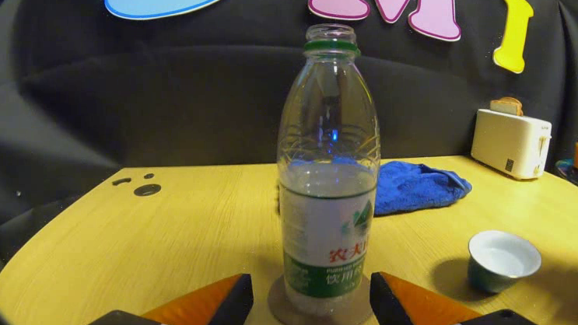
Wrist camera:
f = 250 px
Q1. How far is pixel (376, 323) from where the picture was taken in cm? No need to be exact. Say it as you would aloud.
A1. Fifteen centimetres

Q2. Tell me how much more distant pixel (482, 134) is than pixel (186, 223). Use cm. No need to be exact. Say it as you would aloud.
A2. Twenty centimetres

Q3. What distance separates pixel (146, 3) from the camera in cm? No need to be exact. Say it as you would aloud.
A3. Twenty-nine centimetres

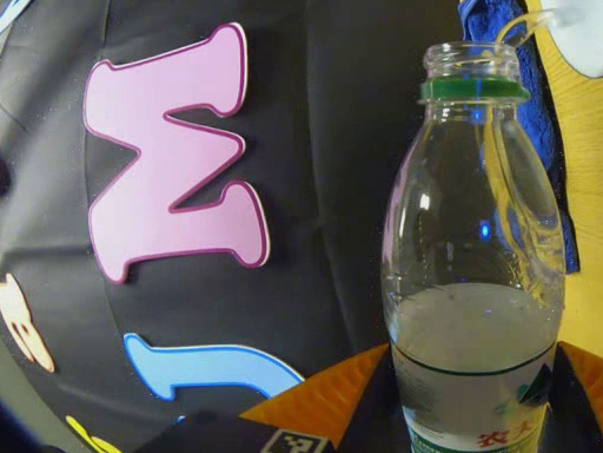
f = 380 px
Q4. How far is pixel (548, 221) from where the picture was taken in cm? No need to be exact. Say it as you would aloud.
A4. Eight centimetres

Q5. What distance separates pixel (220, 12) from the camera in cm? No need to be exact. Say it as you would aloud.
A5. Forty-eight centimetres

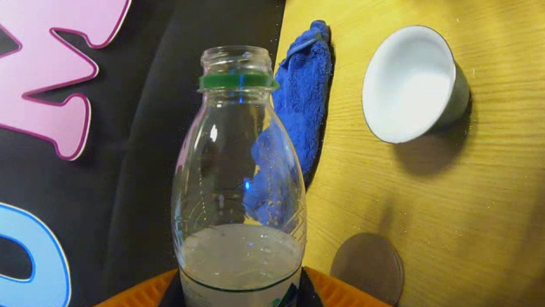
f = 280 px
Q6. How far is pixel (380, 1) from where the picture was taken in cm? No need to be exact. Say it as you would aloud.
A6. Twenty-three centimetres

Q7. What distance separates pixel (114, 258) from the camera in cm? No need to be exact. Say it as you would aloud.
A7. Forty centimetres

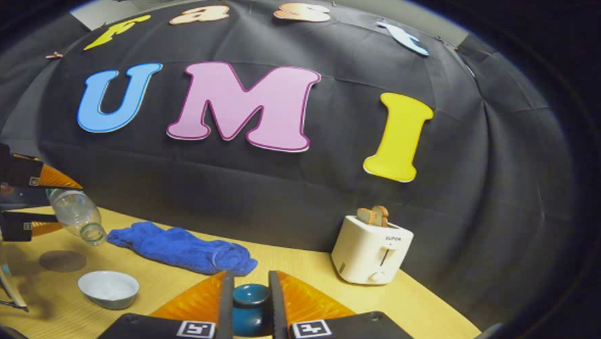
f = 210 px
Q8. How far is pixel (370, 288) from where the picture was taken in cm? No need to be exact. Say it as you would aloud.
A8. Thirty-eight centimetres

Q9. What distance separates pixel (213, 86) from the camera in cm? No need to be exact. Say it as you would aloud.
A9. Forty-seven centimetres

